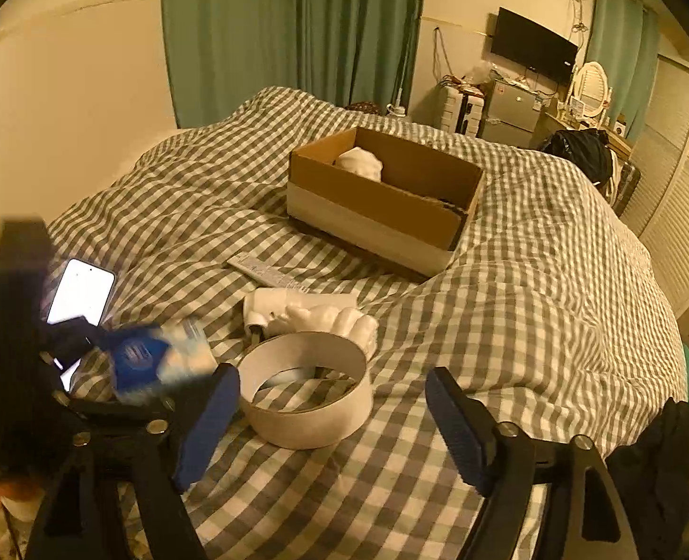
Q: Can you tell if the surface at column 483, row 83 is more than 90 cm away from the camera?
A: yes
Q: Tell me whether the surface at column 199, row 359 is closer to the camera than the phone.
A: yes
